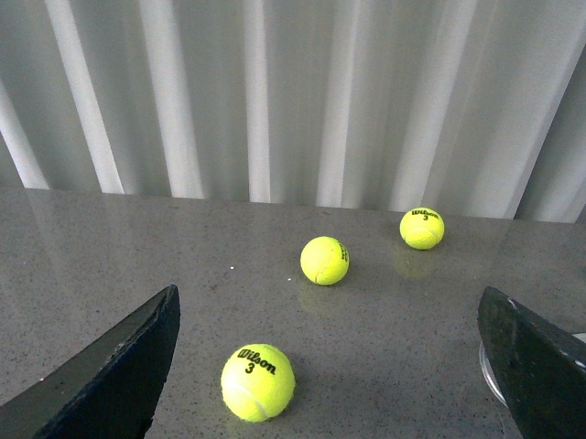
Along the tool's pointing axis, how far past the tip is the yellow tennis ball near x=257, y=374 in centimeters? Reply in plain English.
Moving straight along its axis, the tool tip reaches the level of the yellow tennis ball near x=257, y=374 after 13.8 cm.
To aim at the yellow tennis ball near x=257, y=374, must I shift up or down in what my camera sees? Reply in plain English.
In the camera picture, the vertical way to aim at the yellow tennis ball near x=257, y=374 is down.
Please report the left/right offset of the yellow tennis ball near x=257, y=374 from the gripper. In centimeters, please. Reply in plain English.
In the left-right direction, the yellow tennis ball near x=257, y=374 is displaced from the claw by 4.0 cm to the left.
